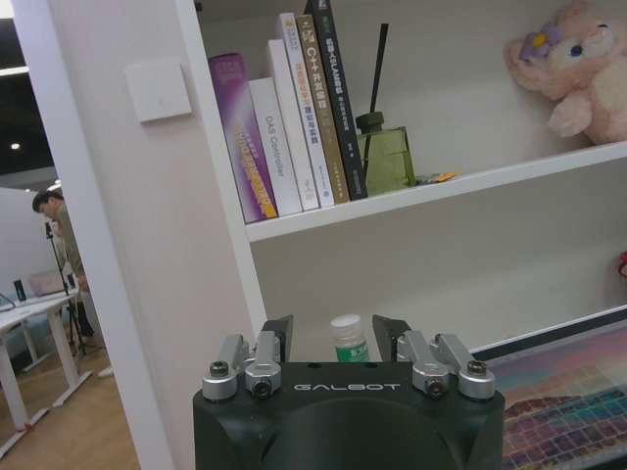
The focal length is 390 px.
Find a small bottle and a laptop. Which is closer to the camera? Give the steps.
Small bottle: pixel (351, 348), depth ≈ 47.0 cm
Laptop: pixel (560, 374), depth ≈ 34.6 cm
Compare the depths: 34.6 < 47.0
Closer to the camera: laptop
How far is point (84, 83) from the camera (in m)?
0.605
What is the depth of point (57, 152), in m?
0.600
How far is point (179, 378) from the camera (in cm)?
66.2
